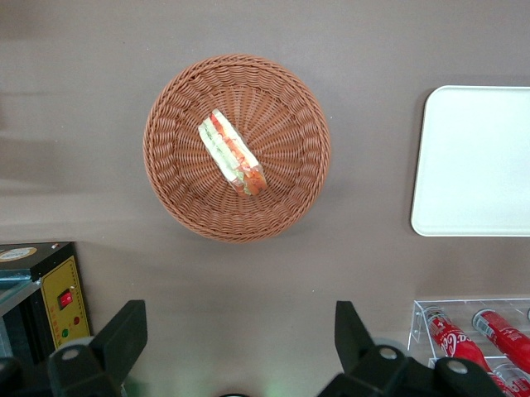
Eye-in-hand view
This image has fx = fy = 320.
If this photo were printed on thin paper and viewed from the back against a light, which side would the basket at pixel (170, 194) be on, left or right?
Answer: right
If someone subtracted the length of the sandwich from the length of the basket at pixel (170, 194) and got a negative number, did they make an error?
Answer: yes
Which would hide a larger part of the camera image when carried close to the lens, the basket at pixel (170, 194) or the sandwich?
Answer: the basket
